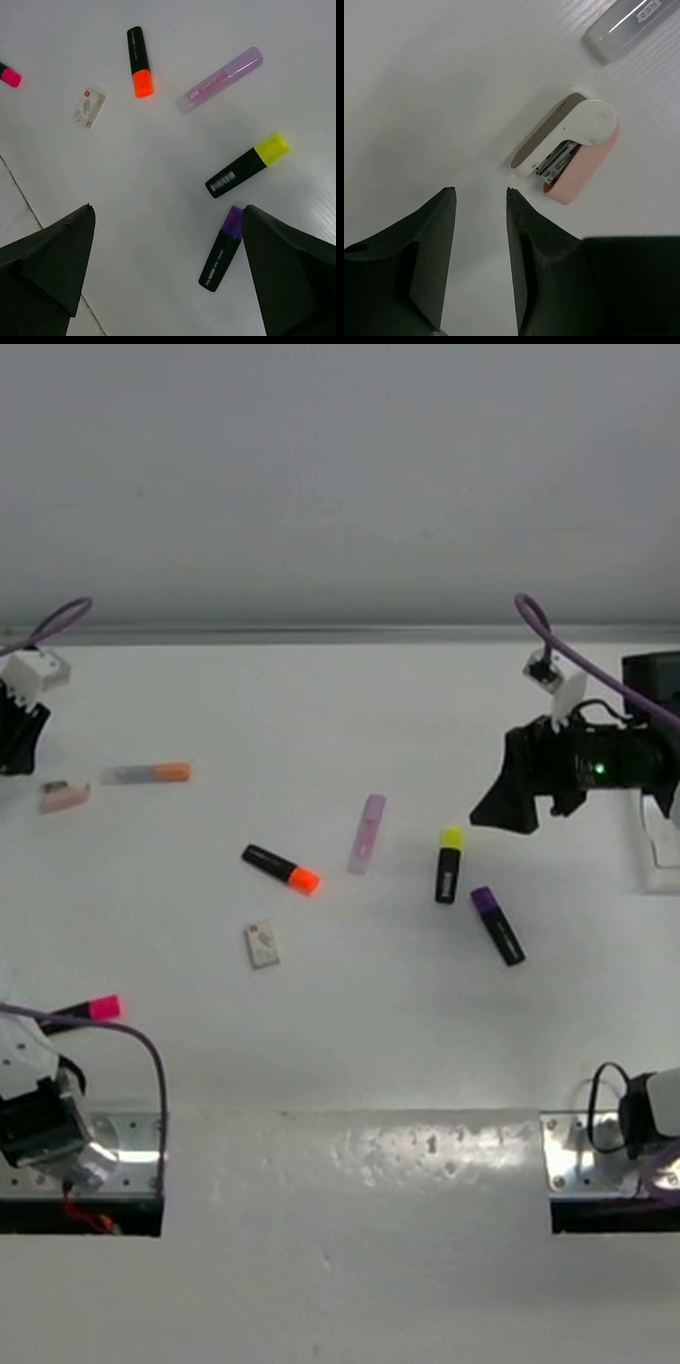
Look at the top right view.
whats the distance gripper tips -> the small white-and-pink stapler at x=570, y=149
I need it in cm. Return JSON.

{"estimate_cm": 5.7}

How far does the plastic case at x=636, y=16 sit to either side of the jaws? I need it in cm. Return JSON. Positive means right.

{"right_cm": 8.5}

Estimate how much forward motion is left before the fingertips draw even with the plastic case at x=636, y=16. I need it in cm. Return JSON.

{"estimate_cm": 7.4}

